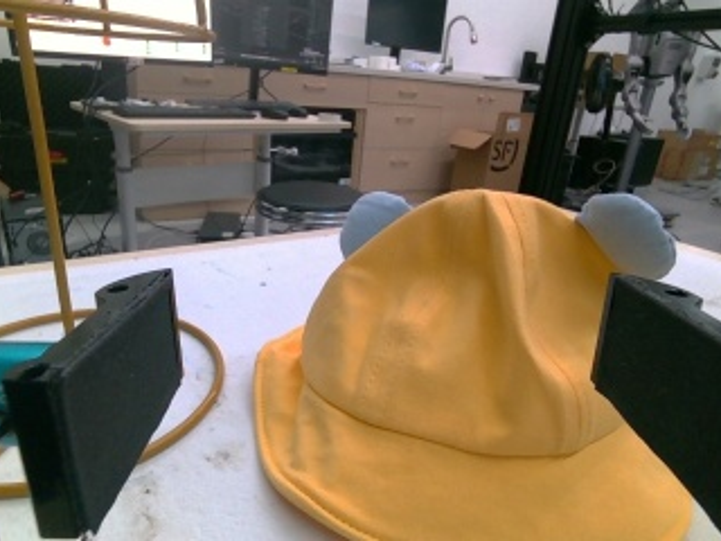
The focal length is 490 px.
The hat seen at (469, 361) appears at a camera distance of 200 millimeters.
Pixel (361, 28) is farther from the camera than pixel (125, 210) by 1488 millimeters.
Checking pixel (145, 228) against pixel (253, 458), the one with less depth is pixel (253, 458).
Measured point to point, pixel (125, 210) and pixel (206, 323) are 1564 millimeters apart.
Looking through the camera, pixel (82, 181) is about 2342 millimeters away.
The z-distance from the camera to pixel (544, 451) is 192 millimeters.
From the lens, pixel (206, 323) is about 325 millimeters away.
